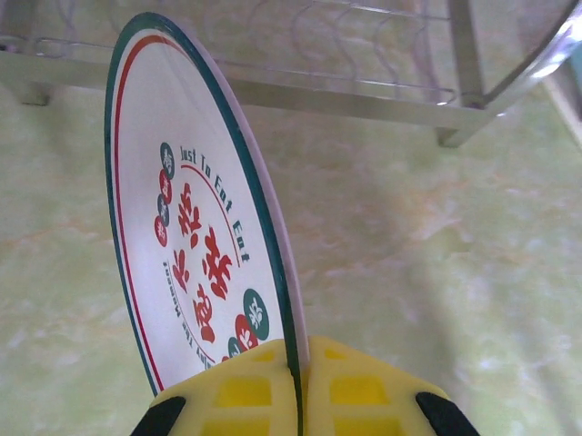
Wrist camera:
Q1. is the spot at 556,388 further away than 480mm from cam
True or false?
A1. false

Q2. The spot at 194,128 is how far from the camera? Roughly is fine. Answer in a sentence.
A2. Along the camera's viewing axis, the spot at 194,128 is 125mm out.

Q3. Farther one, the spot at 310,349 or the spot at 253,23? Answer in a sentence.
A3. Between the spot at 310,349 and the spot at 253,23, the more distant from the lens is the spot at 253,23.

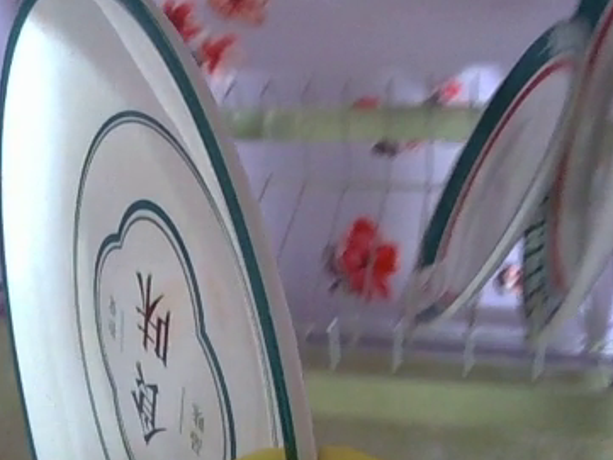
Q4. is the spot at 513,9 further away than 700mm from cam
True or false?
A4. false

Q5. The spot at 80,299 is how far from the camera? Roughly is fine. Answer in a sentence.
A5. Along the camera's viewing axis, the spot at 80,299 is 184mm out.

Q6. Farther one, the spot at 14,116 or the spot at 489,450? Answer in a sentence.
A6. Between the spot at 14,116 and the spot at 489,450, the more distant from the lens is the spot at 489,450.

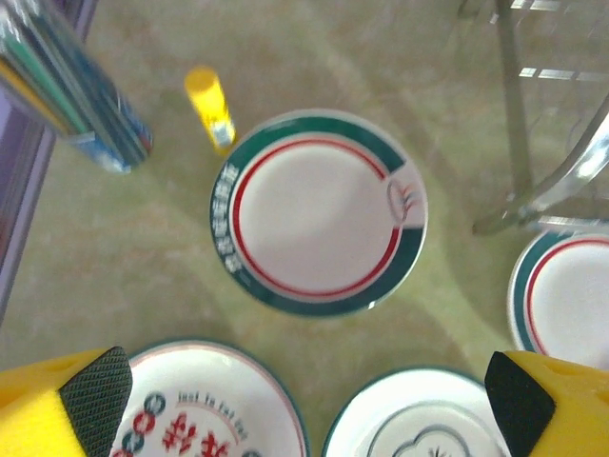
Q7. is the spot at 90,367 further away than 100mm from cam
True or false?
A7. false

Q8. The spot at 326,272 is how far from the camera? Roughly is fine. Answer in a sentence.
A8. Along the camera's viewing axis, the spot at 326,272 is 346mm out.

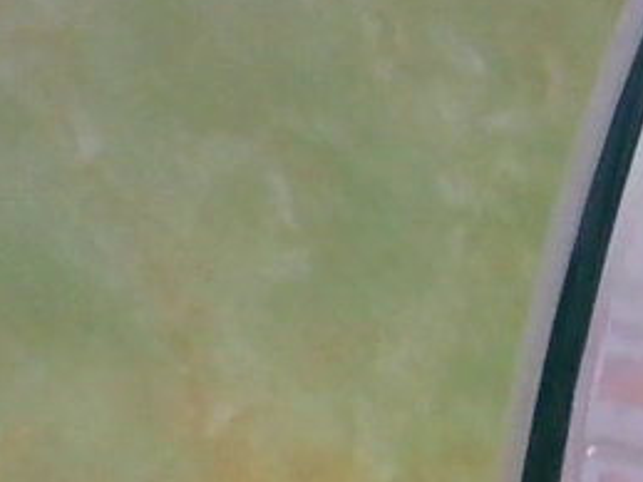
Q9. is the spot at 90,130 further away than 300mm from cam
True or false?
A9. false

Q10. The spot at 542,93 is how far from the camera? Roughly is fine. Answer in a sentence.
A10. Along the camera's viewing axis, the spot at 542,93 is 175mm out.

